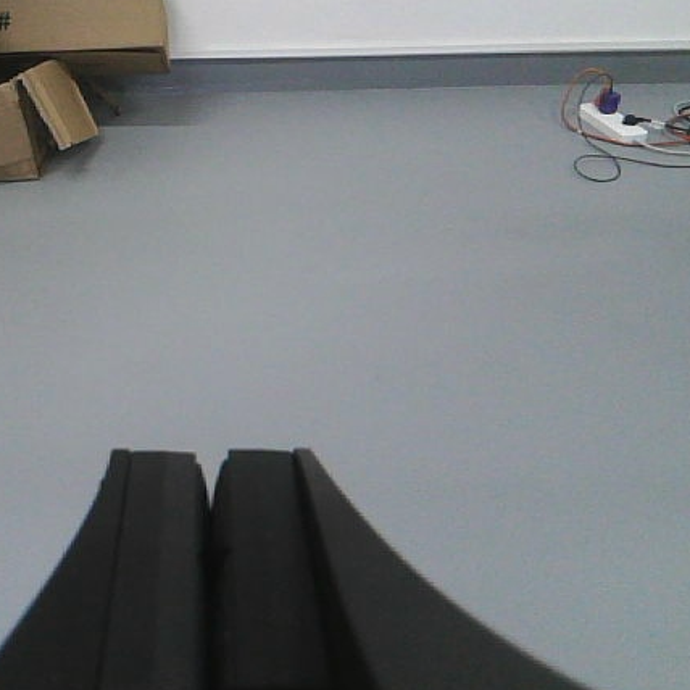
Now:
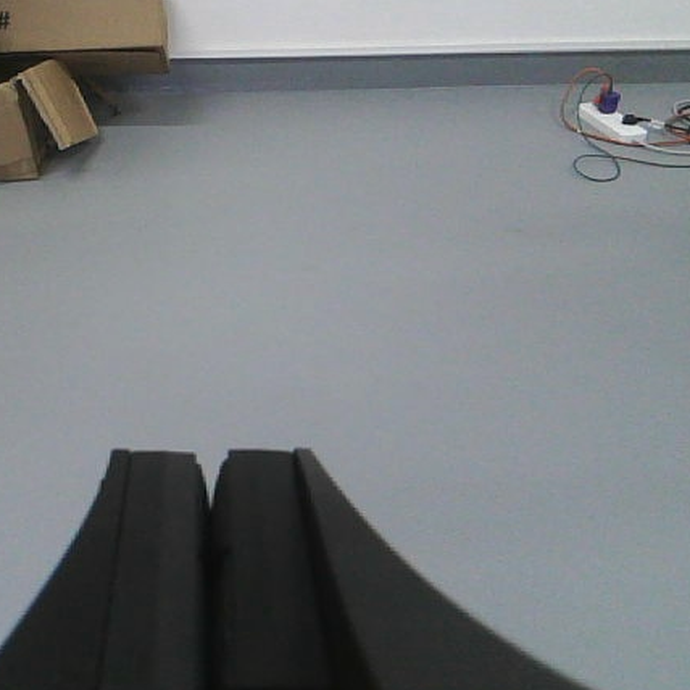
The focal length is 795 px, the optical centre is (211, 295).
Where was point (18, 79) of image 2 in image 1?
[19, 80]
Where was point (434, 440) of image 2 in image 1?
[434, 441]
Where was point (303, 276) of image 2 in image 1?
[303, 276]
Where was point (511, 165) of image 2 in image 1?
[512, 165]
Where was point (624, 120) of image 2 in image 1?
[625, 120]
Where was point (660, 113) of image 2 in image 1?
[660, 114]
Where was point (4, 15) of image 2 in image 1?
[4, 15]
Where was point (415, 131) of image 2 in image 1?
[415, 131]
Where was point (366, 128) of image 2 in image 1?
[367, 128]
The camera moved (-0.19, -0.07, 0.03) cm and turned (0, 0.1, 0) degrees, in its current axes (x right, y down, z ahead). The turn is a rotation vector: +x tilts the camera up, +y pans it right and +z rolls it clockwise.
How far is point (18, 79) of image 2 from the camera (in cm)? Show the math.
In image 1: (19, 80)
Lens distortion: small
Without the rotation = (19, 80) rotated by (0, -0.1, 0) degrees = (18, 80)
Disparity in y = 80 - 79 = 1 px, too small to triangulate
Estimated depth ≈ 198.1 cm
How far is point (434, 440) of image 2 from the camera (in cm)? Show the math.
In image 1: (434, 441)
Lens distortion: small
Without the rotation = (434, 441) rotated by (0, -0.1, 0) degrees = (433, 441)
Disparity in x = 433 - 434 = -1 px, too small to triangulate
Estimated depth ≈ 133.1 cm
